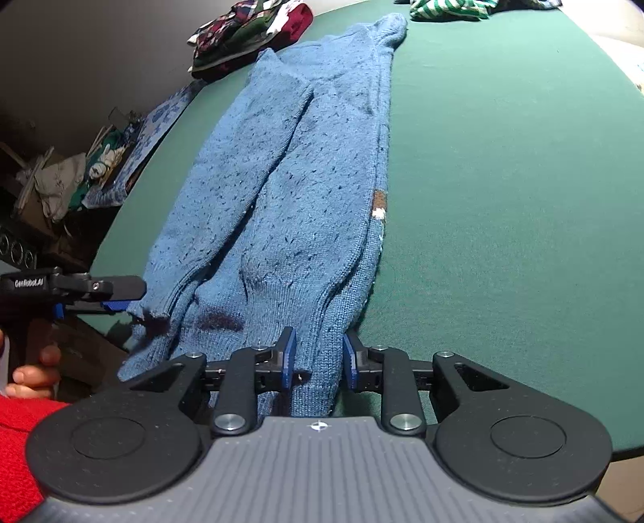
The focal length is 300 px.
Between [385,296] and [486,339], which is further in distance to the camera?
[385,296]

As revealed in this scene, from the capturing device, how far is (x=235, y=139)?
311mm

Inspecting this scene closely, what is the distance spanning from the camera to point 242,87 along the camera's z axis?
1.522 feet

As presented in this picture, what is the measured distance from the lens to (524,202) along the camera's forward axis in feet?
0.528

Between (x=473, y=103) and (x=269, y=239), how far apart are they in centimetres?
21.4

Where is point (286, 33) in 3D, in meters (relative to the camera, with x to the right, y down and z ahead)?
(-0.069, -0.454, 0.467)

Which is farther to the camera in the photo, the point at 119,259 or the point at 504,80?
the point at 119,259

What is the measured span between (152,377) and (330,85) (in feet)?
1.014

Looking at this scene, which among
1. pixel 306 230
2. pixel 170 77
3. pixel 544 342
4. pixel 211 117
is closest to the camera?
pixel 544 342

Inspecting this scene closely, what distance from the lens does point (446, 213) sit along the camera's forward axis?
0.184m

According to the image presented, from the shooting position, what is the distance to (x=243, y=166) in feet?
0.895

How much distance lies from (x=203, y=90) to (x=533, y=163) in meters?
0.682

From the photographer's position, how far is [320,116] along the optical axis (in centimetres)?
26.5

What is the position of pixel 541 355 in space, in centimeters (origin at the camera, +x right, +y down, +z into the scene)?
(11.6, 4.8, 12.1)

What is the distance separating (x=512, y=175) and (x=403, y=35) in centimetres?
28.8

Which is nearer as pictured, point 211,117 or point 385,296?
point 385,296

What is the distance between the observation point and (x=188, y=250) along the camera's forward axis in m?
0.250

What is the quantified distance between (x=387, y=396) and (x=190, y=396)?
0.049 m

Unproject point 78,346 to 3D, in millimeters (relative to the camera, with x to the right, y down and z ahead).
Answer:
(-1670, 574, 1501)

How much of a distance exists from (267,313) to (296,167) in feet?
0.434

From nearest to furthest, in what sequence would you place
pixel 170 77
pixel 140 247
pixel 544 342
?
pixel 544 342, pixel 140 247, pixel 170 77

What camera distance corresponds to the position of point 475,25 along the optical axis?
0.926ft

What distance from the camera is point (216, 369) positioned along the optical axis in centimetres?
8.6
